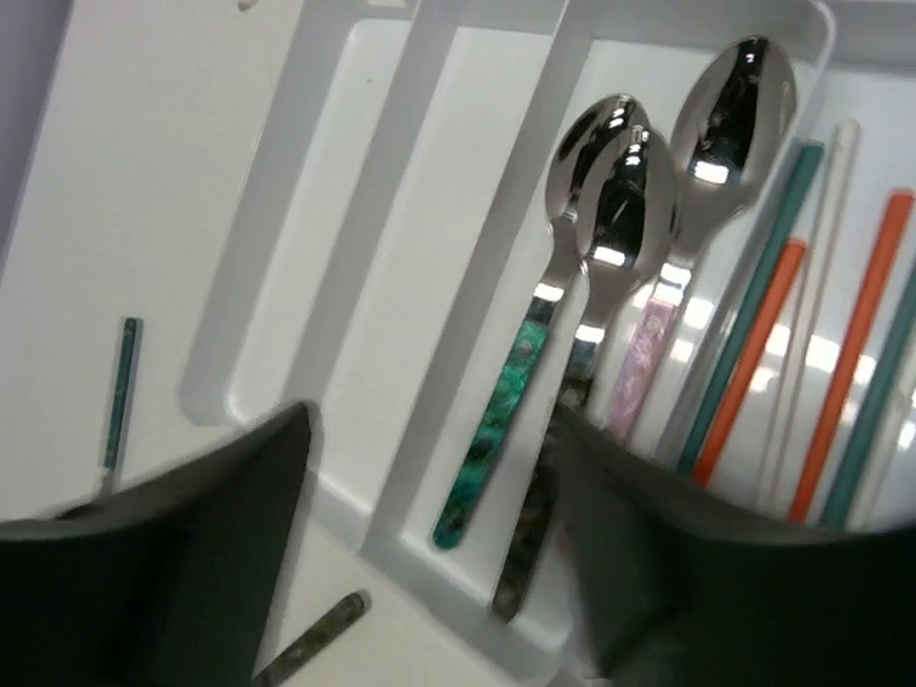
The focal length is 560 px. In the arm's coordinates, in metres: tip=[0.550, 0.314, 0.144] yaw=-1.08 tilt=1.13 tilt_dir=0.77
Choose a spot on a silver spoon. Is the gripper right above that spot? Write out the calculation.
Silver spoon: pixel (631, 186)
Going straight down, the gripper lands at: (572, 427)
Offset right in the image ~ 0.036 m
Offset up in the image ~ 0.091 m
Image right, in the arm's axes = (cos(yaw), sin(yaw)) = (cos(-1.08), sin(-1.08)) = (0.471, -0.882)
Image up, in the arm's axes = (-sin(yaw), cos(yaw)) = (0.882, 0.471)
Move = offset right * image right + offset up * image up = 0.036 * (0.471, -0.882) + 0.091 * (0.882, 0.471) = (0.097, 0.011) m
Target = tip + move = (0.550, 0.314) + (0.097, 0.011) = (0.647, 0.325) m
Length of the move = sqrt(0.097**2 + 0.011**2) = 0.098 m
Lined up (within 0.02 m)? 0.098 >= 0.02, so no
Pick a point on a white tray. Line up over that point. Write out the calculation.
White tray: pixel (390, 244)
Going straight down, the gripper lands at: (572, 427)
Offset right in the image ~ -0.099 m
Offset up in the image ~ 0.099 m
Image right, in the arm's axes = (cos(yaw), sin(yaw)) = (cos(-1.08), sin(-1.08)) = (0.471, -0.882)
Image up, in the arm's axes = (-sin(yaw), cos(yaw)) = (0.882, 0.471)
Move = offset right * image right + offset up * image up = -0.099 * (0.471, -0.882) + 0.099 * (0.882, 0.471) = (0.041, 0.134) m
Target = tip + move = (0.550, 0.314) + (0.041, 0.134) = (0.591, 0.448) m
Length of the move = sqrt(0.041**2 + 0.134**2) = 0.140 m
Lined up before the move (within 0.02 m)? 0.140 >= 0.02, so no
